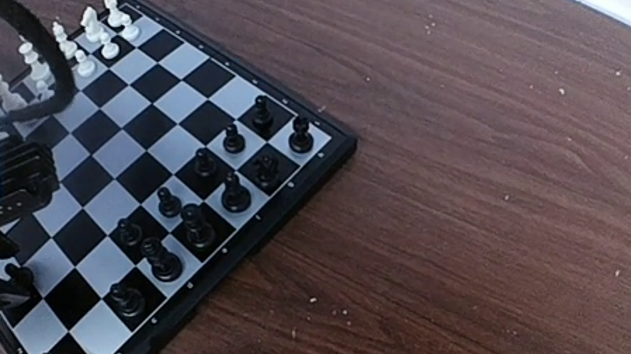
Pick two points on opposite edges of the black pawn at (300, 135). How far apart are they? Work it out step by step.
True size ≈ 2.5 cm
Edges: (300, 117), (300, 152)
Size in pixels = 152 − 117 = 35 px
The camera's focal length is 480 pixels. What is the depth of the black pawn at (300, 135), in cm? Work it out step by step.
Depth = focal length × true size / size in pixels = 480 × 2.5 / 35 = 34.3 cm
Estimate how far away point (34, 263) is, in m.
0.296
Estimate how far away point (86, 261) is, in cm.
29.6
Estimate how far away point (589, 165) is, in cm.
33.9
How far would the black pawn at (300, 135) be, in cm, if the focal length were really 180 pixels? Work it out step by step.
Depth = focal length × true size / size in pixels = 180 × 2.5 / 35 = 12.9 cm
